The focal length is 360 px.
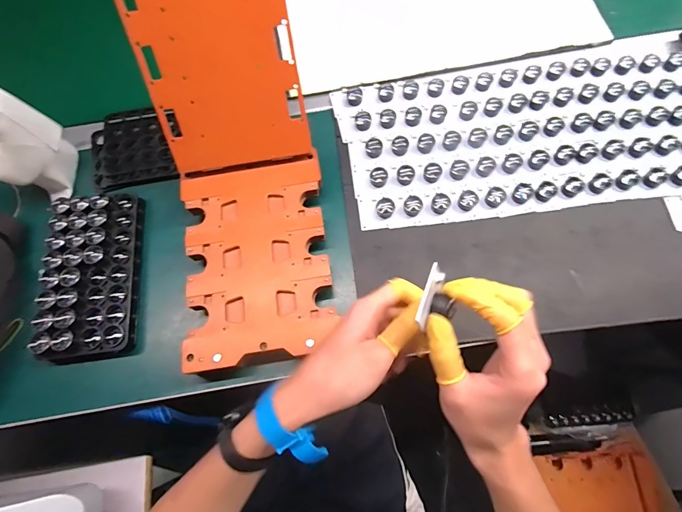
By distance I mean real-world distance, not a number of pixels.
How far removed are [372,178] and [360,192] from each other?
22 mm

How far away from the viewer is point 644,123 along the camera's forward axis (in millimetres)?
474

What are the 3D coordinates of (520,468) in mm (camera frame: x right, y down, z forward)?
(145, 171, 294)

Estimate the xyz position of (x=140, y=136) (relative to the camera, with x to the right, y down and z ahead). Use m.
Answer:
(-0.277, -0.166, 0.502)

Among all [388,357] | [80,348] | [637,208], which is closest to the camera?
[388,357]

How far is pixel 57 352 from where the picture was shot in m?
0.39

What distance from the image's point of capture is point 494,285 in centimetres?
27.0

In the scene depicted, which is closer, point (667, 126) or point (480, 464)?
point (480, 464)

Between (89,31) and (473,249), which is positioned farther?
(89,31)

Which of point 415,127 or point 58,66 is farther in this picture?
point 58,66

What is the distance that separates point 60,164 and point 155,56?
0.681 ft

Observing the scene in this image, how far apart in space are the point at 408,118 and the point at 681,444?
1.27 meters

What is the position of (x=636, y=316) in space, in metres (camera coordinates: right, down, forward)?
(0.327, 0.067, 0.403)

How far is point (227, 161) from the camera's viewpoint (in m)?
0.44

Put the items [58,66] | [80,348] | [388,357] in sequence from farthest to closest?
[58,66]
[80,348]
[388,357]

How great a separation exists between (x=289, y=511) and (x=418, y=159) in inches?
19.29

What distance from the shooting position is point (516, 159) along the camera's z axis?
0.45 meters

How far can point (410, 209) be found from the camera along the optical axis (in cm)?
44.5

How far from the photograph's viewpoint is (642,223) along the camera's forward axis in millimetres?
436

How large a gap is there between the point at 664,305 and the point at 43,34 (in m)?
1.16

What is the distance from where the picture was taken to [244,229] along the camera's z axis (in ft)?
1.39

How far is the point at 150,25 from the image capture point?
354 mm

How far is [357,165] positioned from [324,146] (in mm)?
54
